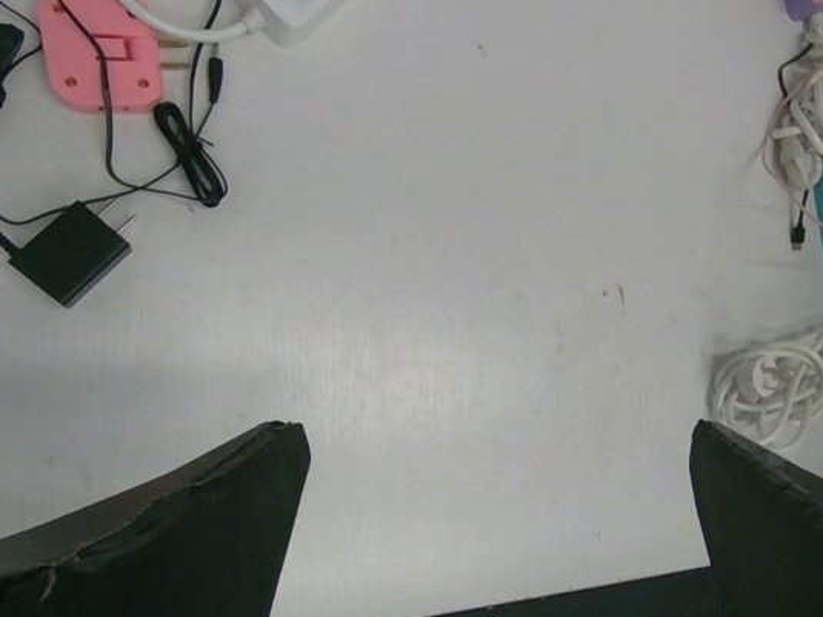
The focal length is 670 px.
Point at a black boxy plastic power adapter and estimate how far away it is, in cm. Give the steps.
Pixel: (73, 253)
Edges: (33, 282), (101, 219)
Apparent size = √((101 - 33)² + (282 - 219)²) = 93 px
Physical size ≈ 4.7 cm
Depth = focal length · physical size / apparent size = 670 · 4.7 / 93 = 33.9 cm
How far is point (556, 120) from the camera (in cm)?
51.2
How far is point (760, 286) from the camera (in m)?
0.60
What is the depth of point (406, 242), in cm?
46.0
